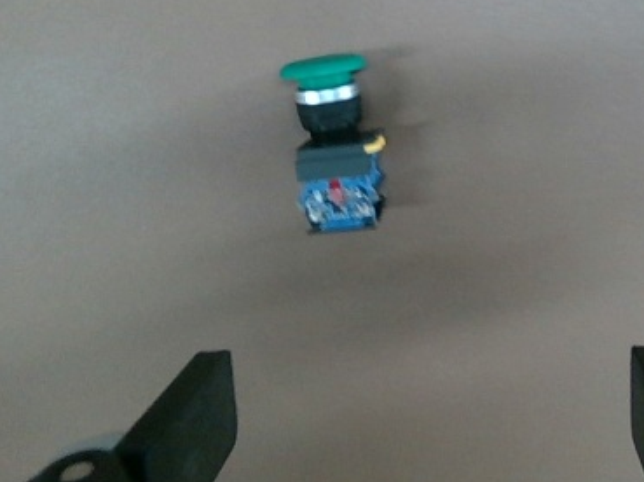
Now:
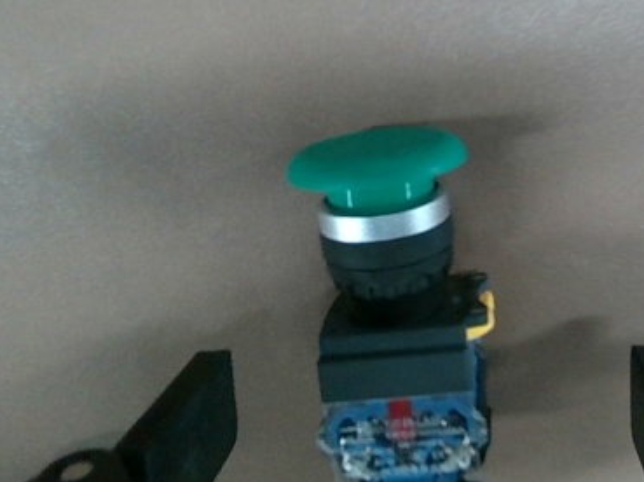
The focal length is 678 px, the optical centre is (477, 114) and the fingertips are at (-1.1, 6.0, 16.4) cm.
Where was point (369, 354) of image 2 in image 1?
[321, 158]
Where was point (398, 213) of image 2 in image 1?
[332, 89]
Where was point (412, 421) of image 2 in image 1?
[340, 190]
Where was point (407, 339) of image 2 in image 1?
[340, 150]
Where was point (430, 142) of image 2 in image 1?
[350, 58]
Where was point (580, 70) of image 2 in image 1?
[431, 27]
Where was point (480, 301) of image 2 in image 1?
[375, 135]
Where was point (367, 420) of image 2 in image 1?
[319, 190]
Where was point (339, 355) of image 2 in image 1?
[305, 159]
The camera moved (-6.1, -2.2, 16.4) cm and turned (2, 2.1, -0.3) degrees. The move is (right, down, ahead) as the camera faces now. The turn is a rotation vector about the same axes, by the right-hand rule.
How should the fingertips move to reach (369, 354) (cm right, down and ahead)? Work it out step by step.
Same point in image 1: (321, 158)
Lens distortion: small
With the camera's turn undone = (321, 158) rotated by (-2, -2.1, 0.3) degrees = (294, 181)
Parallax in y = 181 - 354 = -173 px
Pixels from centre = 181 - 114 = 67 px
Depth = (focal length · move down - pixels from centre · move ahead) / parallax = (678 · (-2.2) - 67 · 16.4) / (-173) = (-1491.6 - 1098.8) / (-173) = -2590.4 / (-173) = 15.0 cm
Right of the camera = (x - centre x) · depth / focal length = (369 - 477) · 15.0 / 678 = -2.4 cm
Down from the camera = (y - centre y) · depth / focal length = (354 - 114) · 15.0 / 678 = 5.3 cm
From the fingertips = (right, down, depth) - fingertips = (-2.4, 5.3, 15.0) - (-1.1, 6.0, 16.4) = (-1.3, -0.7, -1.4) cm
Would closing now pinch that exact spot? yes
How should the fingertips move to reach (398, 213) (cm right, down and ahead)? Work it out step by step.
Same point in image 1: (332, 89)
Lens distortion: small
With the camera's turn undone = (332, 89) rotated by (-2, -2.1, 0.3) degrees = (306, 112)
Parallax in y = 112 - 213 = -101 px
Pixels from centre = 112 - 114 = -2 px
Depth = (focal length · move down - pixels from centre · move ahead) / parallax = (678 · (-2.2) - (-2) · 16.4) / (-101) = (-1491.6 - (-32.8)) / (-101) = -1458.8 / (-101) = 14.4 cm
Right of the camera = (x - centre x) · depth / focal length = (398 - 477) · 14.4 / 678 = -1.7 cm
Down from the camera = (y - centre y) · depth / focal length = (213 - 114) · 14.4 / 678 = 2.1 cm
From the fingertips = (right, down, depth) - fingertips = (-1.7, 2.1, 14.4) - (-1.1, 6.0, 16.4) = (-0.6, -3.9, -2.0) cm
Would closing now pinch that exact spot? no
